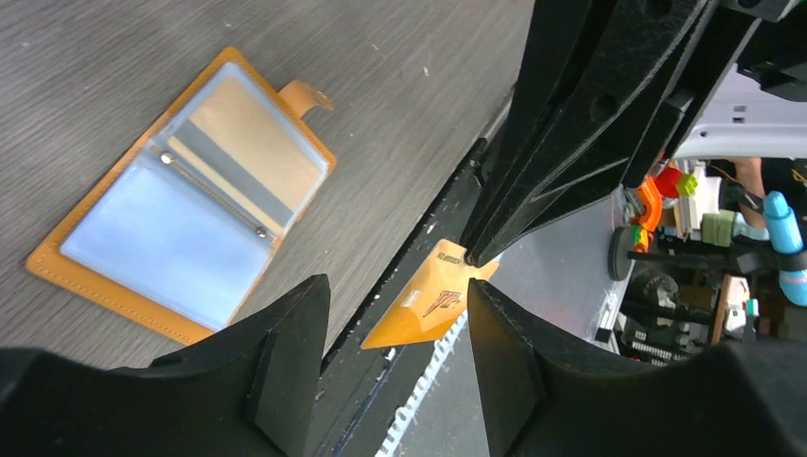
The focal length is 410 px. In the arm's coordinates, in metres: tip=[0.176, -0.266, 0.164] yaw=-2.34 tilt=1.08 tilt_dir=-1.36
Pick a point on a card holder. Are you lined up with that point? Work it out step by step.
Card holder: at (182, 219)
Going straight down, the gripper lands at: (228, 252)
Gap right in the image ≈ -0.025 m
Gap up in the image ≈ 0.020 m
Image right, in the arm's axes = (cos(yaw), sin(yaw)) = (cos(-2.34), sin(-2.34)) = (-0.696, -0.718)
Image up, in the arm's axes = (-sin(yaw), cos(yaw)) = (0.718, -0.696)
Move = gap right × image right + gap up × image up = -0.025 × (-0.696, -0.718) + 0.020 × (0.718, -0.696) = (0.032, 0.004) m
Goal = tip + move = (0.176, -0.266) + (0.032, 0.004) = (0.208, -0.262) m
Distance to move = √(0.032² + 0.004²) = 0.032 m
Lined up (within 0.02 m)? 0.032 ≥ 0.02, so no
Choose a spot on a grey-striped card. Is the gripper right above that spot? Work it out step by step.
Grey-striped card: at (238, 157)
Going straight down, the gripper lands at: (228, 252)
Gap right in the image ≈ 0.006 m
Gap up in the image ≈ 0.057 m
Image right, in the arm's axes = (cos(yaw), sin(yaw)) = (cos(-2.34), sin(-2.34)) = (-0.696, -0.718)
Image up, in the arm's axes = (-sin(yaw), cos(yaw)) = (0.718, -0.696)
Move = gap right × image right + gap up × image up = 0.006 × (-0.696, -0.718) + 0.057 × (0.718, -0.696) = (0.037, -0.044) m
Goal = tip + move = (0.176, -0.266) + (0.037, -0.044) = (0.213, -0.310) m
Distance to move = √(0.037² + (-0.044)²) = 0.057 m
Lined up (within 0.02 m)? 0.057 ≥ 0.02, so no
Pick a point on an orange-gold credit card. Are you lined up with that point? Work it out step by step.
Orange-gold credit card: at (428, 300)
Going straight down, the gripper lands at: (228, 252)
Gap right in the image ≈ 0.023 m
Gap up in the image ≈ -0.011 m
Image right, in the arm's axes = (cos(yaw), sin(yaw)) = (cos(-2.34), sin(-2.34)) = (-0.696, -0.718)
Image up, in the arm's axes = (-sin(yaw), cos(yaw)) = (0.718, -0.696)
Move = gap right × image right + gap up × image up = 0.023 × (-0.696, -0.718) + (-0.011) × (0.718, -0.696) = (-0.024, -0.009) m
Goal = tip + move = (0.176, -0.266) + (-0.024, -0.009) = (0.152, -0.275) m
Distance to move = √((-0.024)² + (-0.009)²) = 0.026 m
Lined up (within 0.02 m)? 0.026 ≥ 0.02, so no
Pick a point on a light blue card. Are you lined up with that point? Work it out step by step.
Light blue card: at (157, 251)
Going straight down, the gripper lands at: (228, 252)
Gap right in the image ≈ -0.038 m
Gap up in the image ≈ 0.003 m
Image right, in the arm's axes = (cos(yaw), sin(yaw)) = (cos(-2.34), sin(-2.34)) = (-0.696, -0.718)
Image up, in the arm's axes = (-sin(yaw), cos(yaw)) = (0.718, -0.696)
Move = gap right × image right + gap up × image up = -0.038 × (-0.696, -0.718) + 0.003 × (0.718, -0.696) = (0.029, 0.025) m
Goal = tip + move = (0.176, -0.266) + (0.029, 0.025) = (0.205, -0.241) m
Distance to move = √(0.029² + 0.025²) = 0.038 m
Lined up (within 0.02 m)? 0.038 ≥ 0.02, so no
